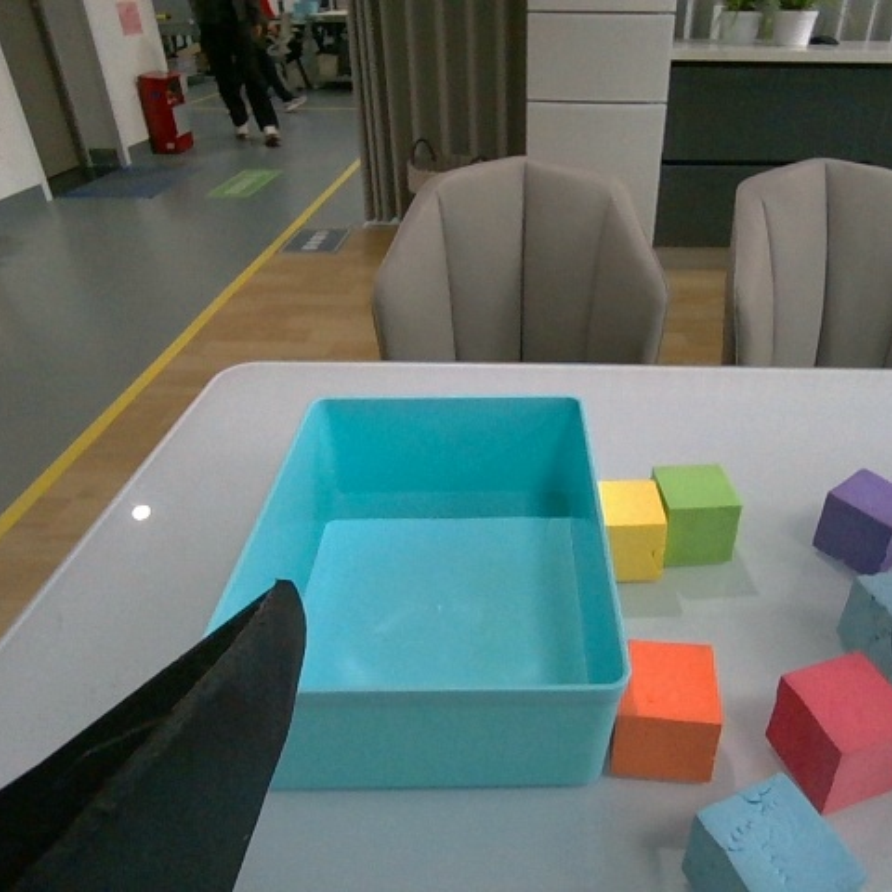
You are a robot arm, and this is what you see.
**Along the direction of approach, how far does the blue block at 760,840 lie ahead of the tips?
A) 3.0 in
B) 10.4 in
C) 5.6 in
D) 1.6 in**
C)

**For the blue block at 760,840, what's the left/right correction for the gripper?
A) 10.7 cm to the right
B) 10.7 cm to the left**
A)

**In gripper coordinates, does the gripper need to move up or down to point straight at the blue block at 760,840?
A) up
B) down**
B)

